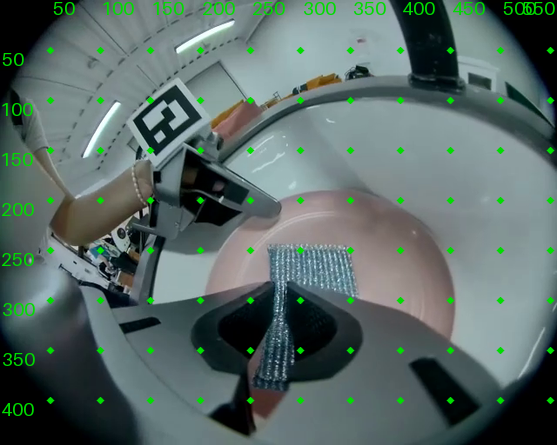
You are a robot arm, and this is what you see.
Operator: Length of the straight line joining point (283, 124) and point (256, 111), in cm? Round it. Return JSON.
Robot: {"answer_cm": 107}
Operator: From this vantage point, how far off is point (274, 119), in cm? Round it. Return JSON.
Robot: {"answer_cm": 20}
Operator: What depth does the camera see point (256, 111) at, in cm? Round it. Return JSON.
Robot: {"answer_cm": 92}
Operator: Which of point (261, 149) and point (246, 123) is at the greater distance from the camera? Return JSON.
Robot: {"answer": "point (246, 123)"}
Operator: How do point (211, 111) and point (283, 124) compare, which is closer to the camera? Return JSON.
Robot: {"answer": "point (283, 124)"}
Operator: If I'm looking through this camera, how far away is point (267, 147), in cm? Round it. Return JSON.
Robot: {"answer_cm": 21}
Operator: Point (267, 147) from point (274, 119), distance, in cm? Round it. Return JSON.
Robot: {"answer_cm": 5}
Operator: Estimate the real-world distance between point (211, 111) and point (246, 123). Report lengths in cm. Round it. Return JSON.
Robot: {"answer_cm": 331}
